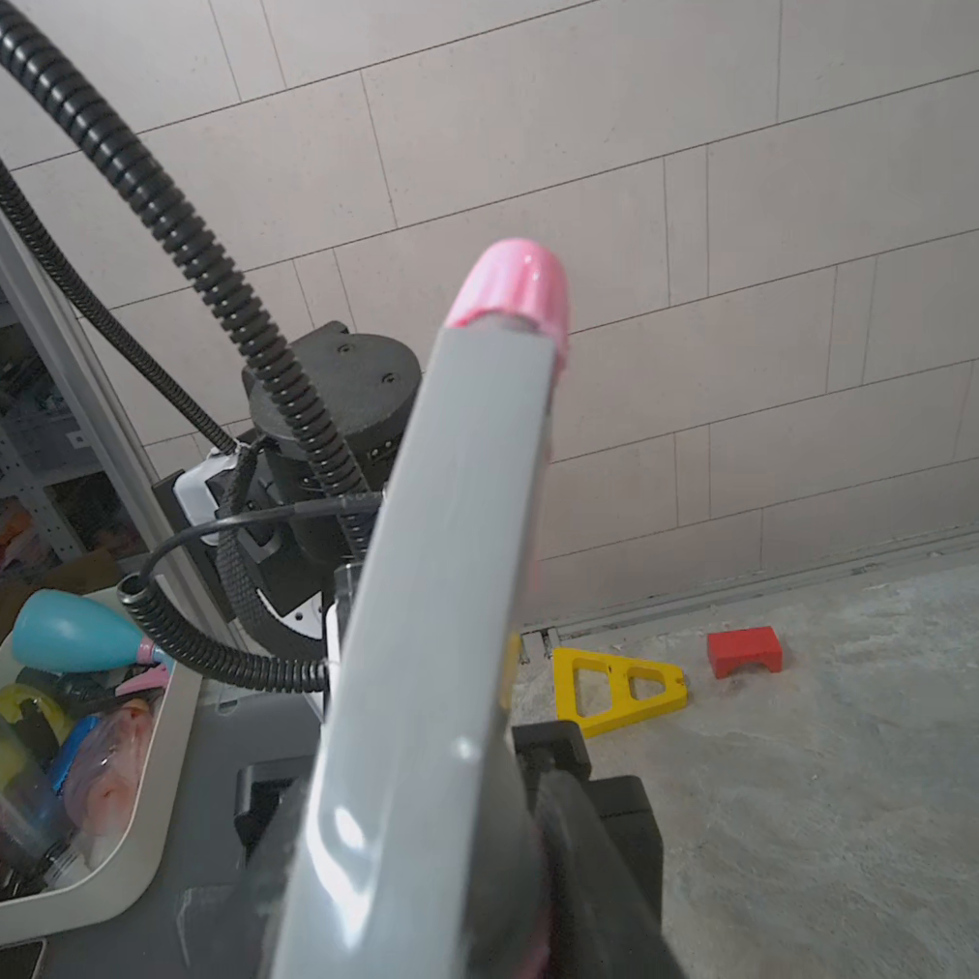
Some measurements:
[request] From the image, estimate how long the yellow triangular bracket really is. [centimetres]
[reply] 11.8 cm.
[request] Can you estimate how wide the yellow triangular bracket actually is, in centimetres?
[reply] 6.8 cm.
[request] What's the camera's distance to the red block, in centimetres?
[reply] 62.2 cm.
